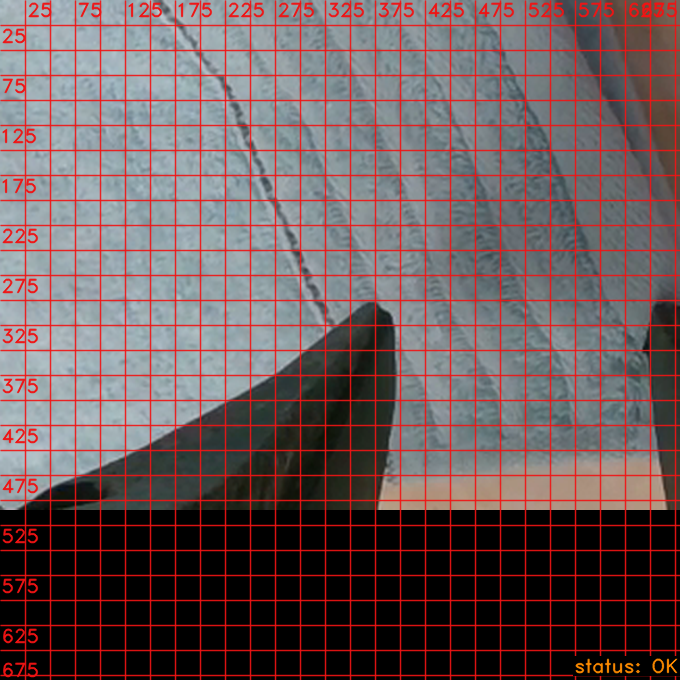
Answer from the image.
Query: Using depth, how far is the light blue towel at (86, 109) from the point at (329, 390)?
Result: 10.9 centimetres.
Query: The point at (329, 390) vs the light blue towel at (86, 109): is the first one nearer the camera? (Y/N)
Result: Y.
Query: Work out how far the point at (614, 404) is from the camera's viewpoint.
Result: 15.8 centimetres.
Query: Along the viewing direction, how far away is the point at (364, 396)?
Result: 12.2 centimetres.
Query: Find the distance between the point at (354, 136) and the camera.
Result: 16.3 centimetres.
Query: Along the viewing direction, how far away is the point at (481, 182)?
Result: 15.3 centimetres.
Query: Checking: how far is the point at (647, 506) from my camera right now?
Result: 16.9 centimetres.
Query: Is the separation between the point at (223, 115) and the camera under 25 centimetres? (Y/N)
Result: Y.
